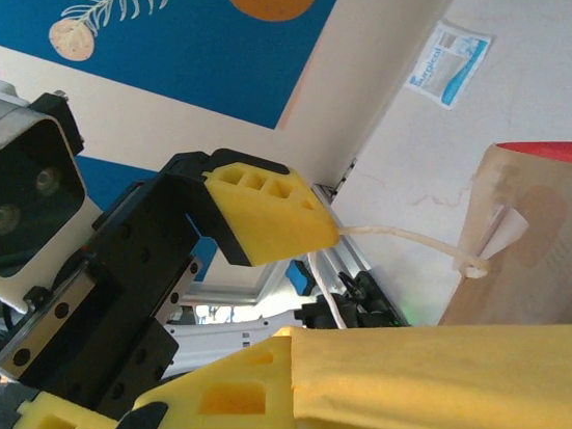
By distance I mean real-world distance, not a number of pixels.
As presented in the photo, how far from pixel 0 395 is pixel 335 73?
0.603m

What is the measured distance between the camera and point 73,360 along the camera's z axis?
152mm

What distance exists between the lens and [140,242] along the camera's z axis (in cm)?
17.9

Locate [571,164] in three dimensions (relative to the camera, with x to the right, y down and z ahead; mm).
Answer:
(116, -20, 164)

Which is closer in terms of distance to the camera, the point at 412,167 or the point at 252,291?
the point at 412,167

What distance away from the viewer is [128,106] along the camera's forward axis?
0.564 meters

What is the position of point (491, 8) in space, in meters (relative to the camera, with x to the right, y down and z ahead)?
(0.257, -0.257, 0.502)

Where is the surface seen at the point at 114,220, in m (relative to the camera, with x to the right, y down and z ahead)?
(-0.073, 0.003, 0.173)

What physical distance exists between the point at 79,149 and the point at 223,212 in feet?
0.223

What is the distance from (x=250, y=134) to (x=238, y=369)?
1.966 feet

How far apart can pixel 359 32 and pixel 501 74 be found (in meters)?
0.222

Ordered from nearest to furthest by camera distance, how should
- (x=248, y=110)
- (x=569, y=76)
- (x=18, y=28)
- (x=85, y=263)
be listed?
(x=85, y=263) → (x=569, y=76) → (x=18, y=28) → (x=248, y=110)

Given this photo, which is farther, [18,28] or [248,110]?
[248,110]

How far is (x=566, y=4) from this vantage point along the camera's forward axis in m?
0.427

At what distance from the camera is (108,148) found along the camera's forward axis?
59.2cm

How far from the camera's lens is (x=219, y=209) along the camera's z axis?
0.633 feet

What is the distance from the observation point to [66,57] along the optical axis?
0.504m

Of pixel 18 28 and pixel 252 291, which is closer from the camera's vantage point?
pixel 18 28

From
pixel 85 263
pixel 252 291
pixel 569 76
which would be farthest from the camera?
pixel 252 291

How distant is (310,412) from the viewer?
61mm

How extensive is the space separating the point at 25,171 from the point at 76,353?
7.3 centimetres

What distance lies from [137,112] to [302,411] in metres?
0.582

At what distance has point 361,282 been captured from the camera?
610 mm
